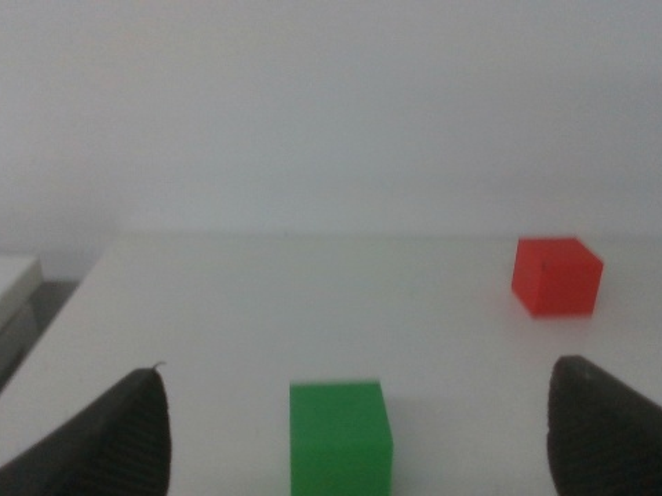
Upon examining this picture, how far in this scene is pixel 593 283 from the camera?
0.488m

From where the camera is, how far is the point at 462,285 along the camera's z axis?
1.750 ft

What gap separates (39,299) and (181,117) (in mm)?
214

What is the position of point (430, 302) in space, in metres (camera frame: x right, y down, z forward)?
(0.082, 0.045, 0.509)

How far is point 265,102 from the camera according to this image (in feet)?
1.949

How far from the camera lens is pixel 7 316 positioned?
20.54 inches

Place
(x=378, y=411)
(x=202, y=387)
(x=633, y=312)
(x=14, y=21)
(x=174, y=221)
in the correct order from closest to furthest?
(x=378, y=411), (x=202, y=387), (x=633, y=312), (x=14, y=21), (x=174, y=221)

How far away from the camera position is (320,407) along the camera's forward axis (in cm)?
32.4

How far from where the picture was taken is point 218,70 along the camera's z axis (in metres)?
0.581

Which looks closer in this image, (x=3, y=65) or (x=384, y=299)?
(x=384, y=299)

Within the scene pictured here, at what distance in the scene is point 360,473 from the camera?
0.308m

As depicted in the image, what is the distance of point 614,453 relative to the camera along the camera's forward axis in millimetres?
93

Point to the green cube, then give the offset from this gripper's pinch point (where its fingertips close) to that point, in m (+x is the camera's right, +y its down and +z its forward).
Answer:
(339,436), offset (-0.002, 0.063, 0.187)

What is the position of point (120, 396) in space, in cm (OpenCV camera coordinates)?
(-3.4, 2.4, 10.1)

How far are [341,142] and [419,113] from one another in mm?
81

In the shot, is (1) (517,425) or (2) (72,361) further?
(2) (72,361)

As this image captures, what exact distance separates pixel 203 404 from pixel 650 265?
0.415 m

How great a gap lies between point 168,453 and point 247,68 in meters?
0.508
